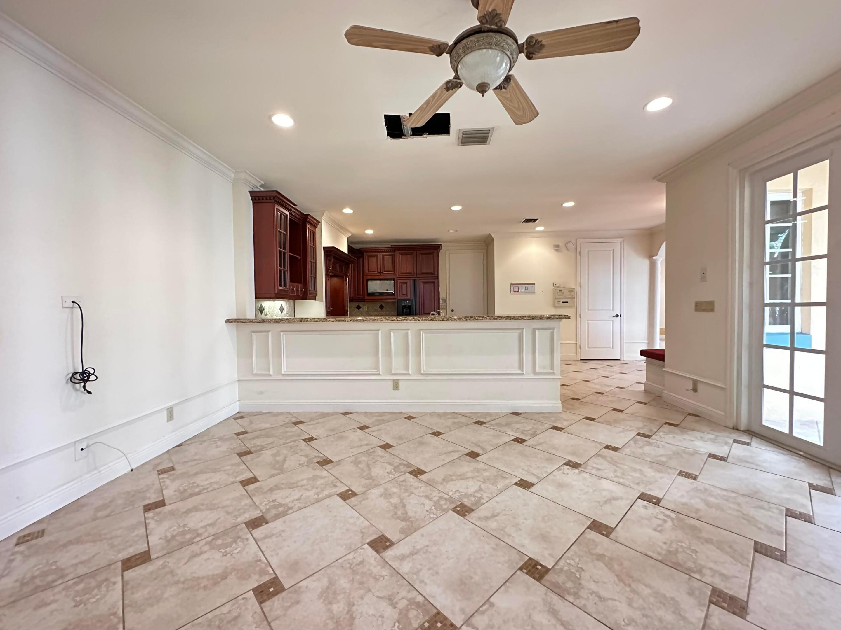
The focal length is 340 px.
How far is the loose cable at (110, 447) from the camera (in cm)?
234.6
